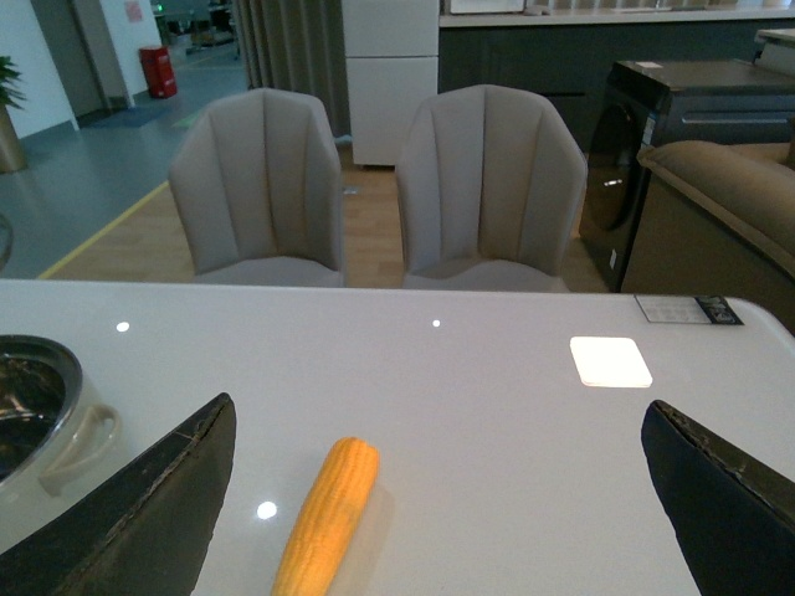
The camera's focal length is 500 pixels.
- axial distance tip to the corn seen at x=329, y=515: 0.190 metres.
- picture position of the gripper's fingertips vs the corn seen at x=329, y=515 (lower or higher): Higher.
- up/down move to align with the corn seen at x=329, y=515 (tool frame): Down by 0.287 metres.
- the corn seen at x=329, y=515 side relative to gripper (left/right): Left.
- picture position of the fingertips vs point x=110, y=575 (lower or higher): Higher.
